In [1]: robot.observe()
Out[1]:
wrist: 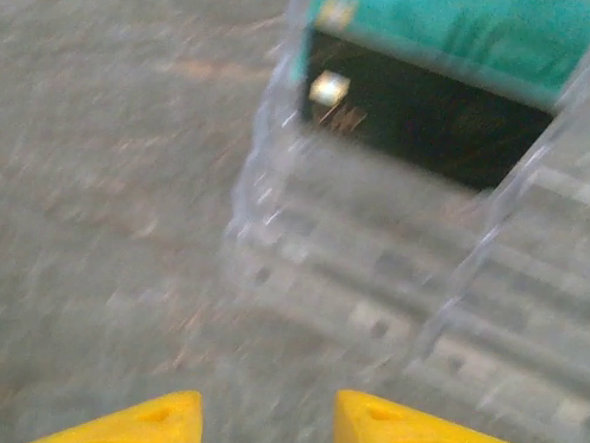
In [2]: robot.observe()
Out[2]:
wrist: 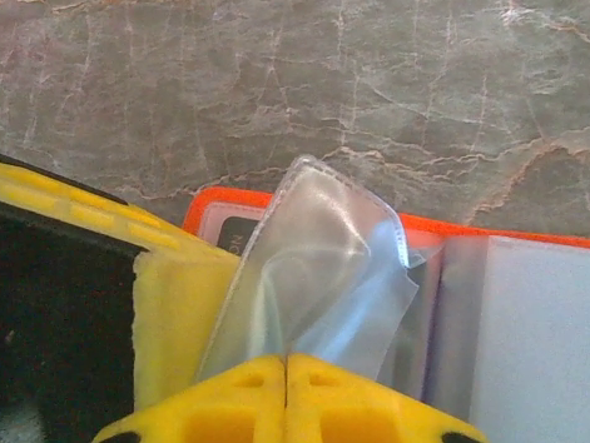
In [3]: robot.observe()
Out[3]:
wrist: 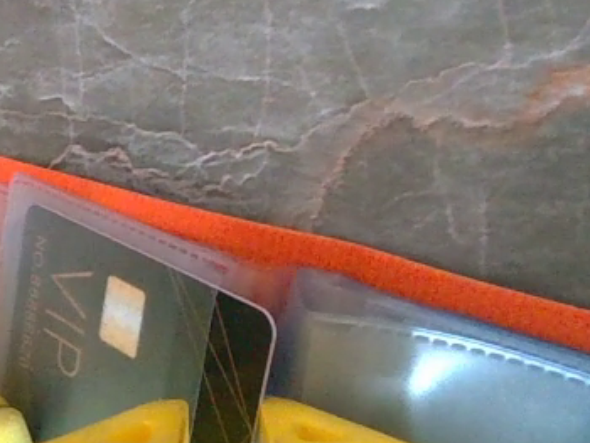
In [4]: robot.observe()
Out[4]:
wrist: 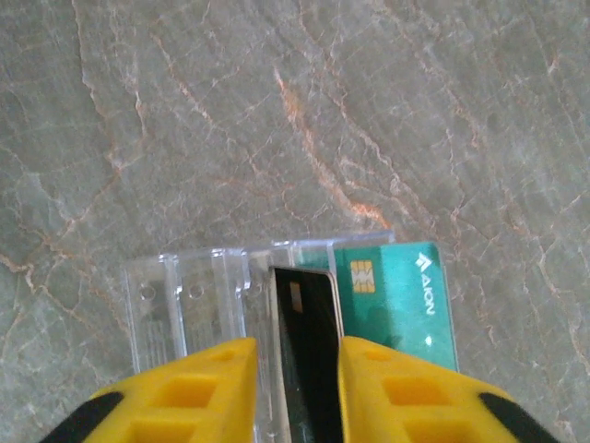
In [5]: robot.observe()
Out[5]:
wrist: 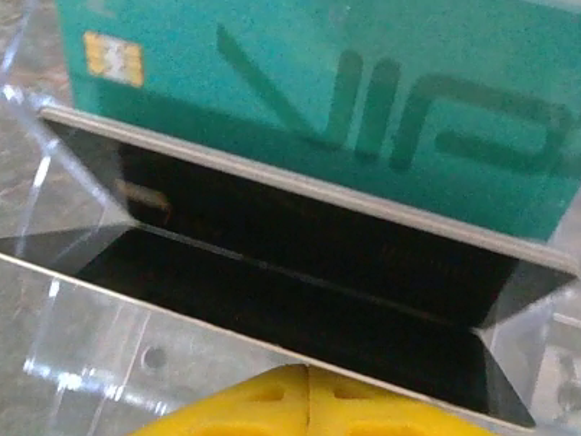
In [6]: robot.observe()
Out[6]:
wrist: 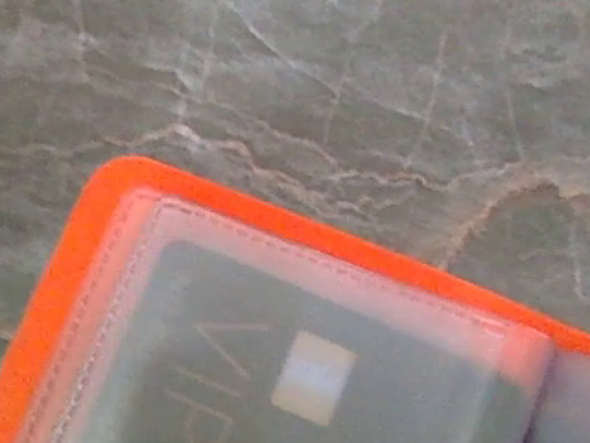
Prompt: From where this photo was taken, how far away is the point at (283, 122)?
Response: 11.7 cm

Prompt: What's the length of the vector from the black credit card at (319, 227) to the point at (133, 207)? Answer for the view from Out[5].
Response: 4.8 cm

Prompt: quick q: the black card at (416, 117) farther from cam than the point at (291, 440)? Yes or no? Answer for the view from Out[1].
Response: No

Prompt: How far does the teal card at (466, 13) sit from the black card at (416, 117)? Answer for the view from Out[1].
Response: 3.7 cm

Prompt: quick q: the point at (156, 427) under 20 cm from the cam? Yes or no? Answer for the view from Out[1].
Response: Yes

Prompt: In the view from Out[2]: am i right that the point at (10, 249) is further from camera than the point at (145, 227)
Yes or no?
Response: No

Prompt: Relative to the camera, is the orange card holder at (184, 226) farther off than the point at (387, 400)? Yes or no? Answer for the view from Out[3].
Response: Yes

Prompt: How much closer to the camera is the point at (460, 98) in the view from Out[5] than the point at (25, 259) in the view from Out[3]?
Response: 3.3 cm

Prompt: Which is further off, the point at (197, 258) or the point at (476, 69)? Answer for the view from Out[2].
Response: The point at (476, 69)

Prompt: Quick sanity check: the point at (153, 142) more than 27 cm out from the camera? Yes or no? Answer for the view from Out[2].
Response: No

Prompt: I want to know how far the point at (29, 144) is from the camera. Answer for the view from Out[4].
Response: 17.7 cm

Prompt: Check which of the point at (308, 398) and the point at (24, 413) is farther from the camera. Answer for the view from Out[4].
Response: The point at (24, 413)

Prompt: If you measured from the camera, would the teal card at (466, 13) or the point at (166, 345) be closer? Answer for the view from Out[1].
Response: The teal card at (466, 13)

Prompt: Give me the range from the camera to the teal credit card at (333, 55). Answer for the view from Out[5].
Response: 8.3 cm

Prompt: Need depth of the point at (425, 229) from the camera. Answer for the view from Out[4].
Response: 23.4 cm

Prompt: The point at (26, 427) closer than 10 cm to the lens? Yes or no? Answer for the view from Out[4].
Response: No

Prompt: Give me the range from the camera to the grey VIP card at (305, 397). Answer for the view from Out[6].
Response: 10.1 cm

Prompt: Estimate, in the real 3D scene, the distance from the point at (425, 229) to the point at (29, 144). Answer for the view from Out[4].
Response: 22.8 cm

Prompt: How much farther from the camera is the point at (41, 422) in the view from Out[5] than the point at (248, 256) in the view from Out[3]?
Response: 8.0 cm

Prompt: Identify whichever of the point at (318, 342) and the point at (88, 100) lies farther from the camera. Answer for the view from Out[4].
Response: The point at (88, 100)

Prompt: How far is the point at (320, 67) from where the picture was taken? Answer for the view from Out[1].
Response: 17.7 cm

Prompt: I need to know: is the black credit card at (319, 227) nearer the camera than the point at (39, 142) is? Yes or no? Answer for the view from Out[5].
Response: Yes

